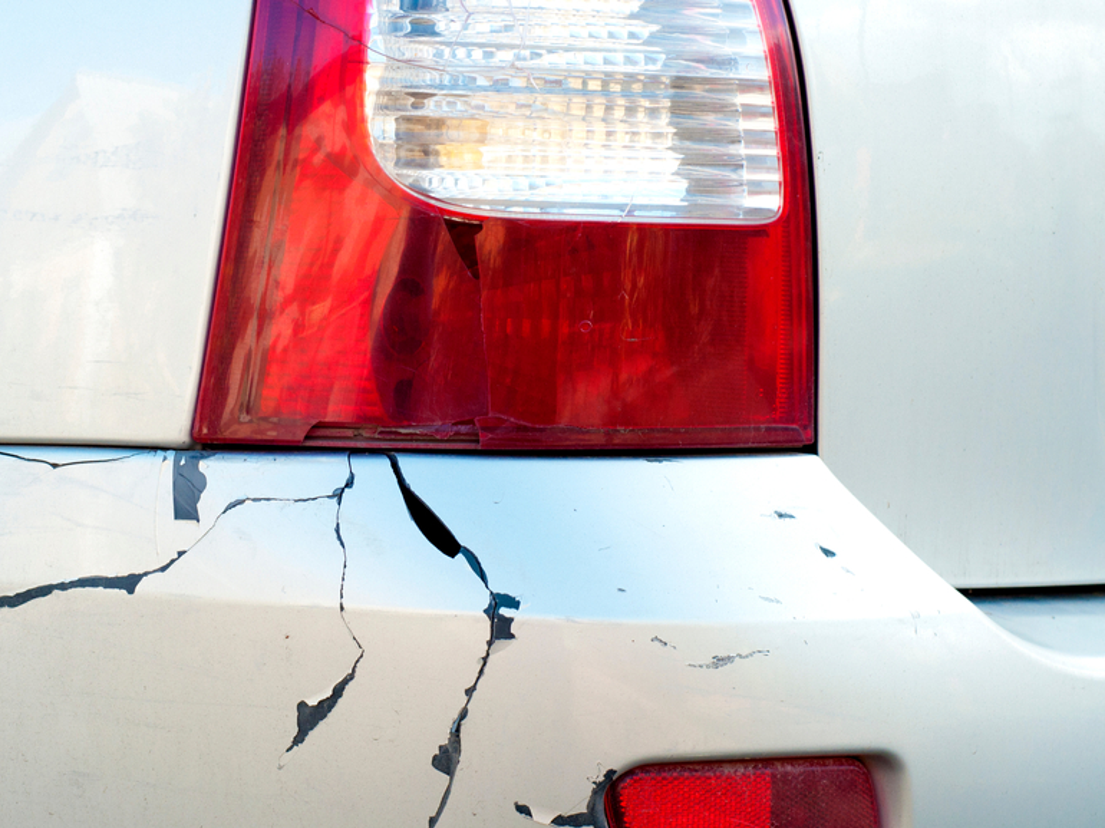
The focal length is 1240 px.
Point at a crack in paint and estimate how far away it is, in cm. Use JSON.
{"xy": [495, 636], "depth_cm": 47.1}
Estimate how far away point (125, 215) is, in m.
0.506
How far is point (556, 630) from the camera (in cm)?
47.0
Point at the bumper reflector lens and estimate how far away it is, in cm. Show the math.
Position in the image: (748, 824)
Edges: (610, 824), (877, 824)
Span in the image = 877 - 610 = 267 px
Physical span ≈ 10.5 cm
Depth = focal length * physical span / span in the image = 1240 * 10.5 / 267 = 48.8 cm
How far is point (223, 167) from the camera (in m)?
0.509
